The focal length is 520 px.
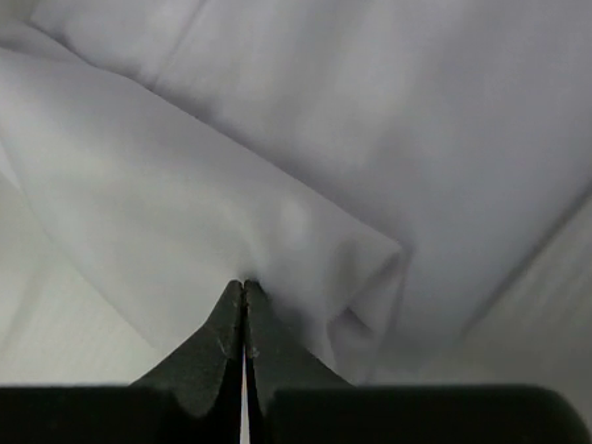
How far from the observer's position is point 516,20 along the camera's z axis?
0.131m

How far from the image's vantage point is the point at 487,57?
0.439ft

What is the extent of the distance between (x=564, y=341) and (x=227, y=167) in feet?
0.328

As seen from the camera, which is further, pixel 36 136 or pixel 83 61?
pixel 83 61

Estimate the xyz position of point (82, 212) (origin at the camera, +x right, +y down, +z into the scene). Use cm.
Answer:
(-7.7, -0.3, 18.0)

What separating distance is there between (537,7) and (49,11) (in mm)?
194

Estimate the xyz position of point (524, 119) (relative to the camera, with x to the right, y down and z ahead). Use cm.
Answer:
(5.5, -2.5, 13.0)

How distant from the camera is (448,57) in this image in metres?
0.138

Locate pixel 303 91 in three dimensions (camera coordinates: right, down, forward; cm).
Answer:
(0.2, -4.0, 15.8)

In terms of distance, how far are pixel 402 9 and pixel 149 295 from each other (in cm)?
12.1

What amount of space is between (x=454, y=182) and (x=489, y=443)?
4.36 inches

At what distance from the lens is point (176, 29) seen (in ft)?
0.599

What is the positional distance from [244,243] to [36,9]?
16.3 cm

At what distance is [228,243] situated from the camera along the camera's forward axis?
0.154 metres

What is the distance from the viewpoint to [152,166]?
0.162 metres

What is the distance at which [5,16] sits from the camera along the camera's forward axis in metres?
0.236

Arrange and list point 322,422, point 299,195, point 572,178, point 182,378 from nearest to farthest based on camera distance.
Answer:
point 322,422, point 182,378, point 572,178, point 299,195

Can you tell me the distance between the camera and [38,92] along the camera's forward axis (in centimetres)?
17.9

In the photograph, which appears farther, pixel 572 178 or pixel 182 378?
pixel 572 178

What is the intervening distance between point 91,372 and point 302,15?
0.161 m

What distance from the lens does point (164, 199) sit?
0.162m

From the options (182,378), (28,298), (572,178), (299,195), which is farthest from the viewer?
(28,298)

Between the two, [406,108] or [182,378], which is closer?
[182,378]
